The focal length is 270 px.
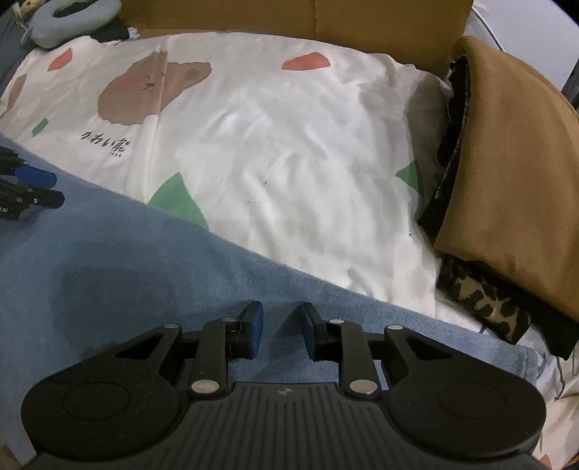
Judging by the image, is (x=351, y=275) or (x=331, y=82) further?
(x=331, y=82)

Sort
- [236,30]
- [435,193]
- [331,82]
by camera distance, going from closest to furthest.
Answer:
[435,193] < [331,82] < [236,30]

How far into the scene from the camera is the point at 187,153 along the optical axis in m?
0.223

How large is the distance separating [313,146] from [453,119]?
154 mm

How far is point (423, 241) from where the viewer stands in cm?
17.4

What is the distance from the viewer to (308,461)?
0.035 metres

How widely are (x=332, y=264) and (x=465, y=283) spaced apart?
3.63 inches

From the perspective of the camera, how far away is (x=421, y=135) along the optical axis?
0.766ft

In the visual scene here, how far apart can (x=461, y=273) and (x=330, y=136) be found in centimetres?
16.6

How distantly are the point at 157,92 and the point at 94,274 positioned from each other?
26.0 centimetres

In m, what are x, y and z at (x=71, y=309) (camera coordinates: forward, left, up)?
(0.136, 0.147, -0.044)

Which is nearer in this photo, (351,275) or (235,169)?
(351,275)

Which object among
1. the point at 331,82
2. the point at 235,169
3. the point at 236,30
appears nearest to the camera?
the point at 235,169

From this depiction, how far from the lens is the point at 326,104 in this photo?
26.3 centimetres

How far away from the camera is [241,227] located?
188 millimetres

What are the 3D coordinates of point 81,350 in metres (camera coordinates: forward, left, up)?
(0.126, 0.134, -0.069)

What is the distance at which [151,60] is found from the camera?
33.3 centimetres

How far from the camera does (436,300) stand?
6.17 inches

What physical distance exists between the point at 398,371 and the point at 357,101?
0.942ft

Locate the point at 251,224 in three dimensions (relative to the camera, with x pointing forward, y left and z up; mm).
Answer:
(189, 25, 14)

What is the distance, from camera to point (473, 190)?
13.9 centimetres

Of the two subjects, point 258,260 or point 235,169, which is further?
point 235,169

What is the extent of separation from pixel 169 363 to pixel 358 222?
157mm
